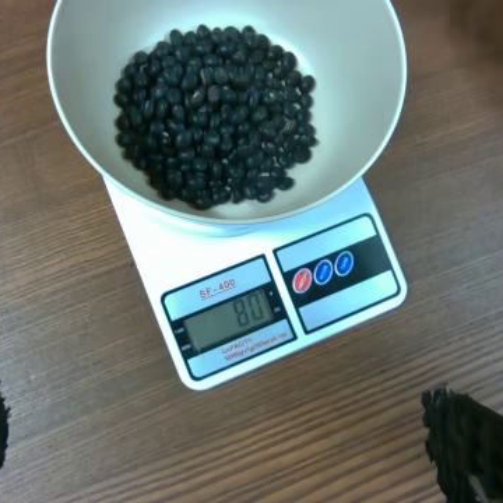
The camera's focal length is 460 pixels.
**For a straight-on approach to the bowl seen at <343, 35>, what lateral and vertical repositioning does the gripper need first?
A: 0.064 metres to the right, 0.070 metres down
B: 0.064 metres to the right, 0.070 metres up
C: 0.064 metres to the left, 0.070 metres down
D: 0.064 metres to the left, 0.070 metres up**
B

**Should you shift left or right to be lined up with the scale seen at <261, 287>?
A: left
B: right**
B

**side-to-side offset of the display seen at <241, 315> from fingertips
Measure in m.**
0.008 metres to the right

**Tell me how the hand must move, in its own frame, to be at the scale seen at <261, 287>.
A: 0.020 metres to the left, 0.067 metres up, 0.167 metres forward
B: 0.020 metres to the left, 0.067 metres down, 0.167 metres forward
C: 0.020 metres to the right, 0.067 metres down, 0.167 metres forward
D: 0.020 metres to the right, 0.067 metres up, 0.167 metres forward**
C

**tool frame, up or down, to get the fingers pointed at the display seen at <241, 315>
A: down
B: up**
A

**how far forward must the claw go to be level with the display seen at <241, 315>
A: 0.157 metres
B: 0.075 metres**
A

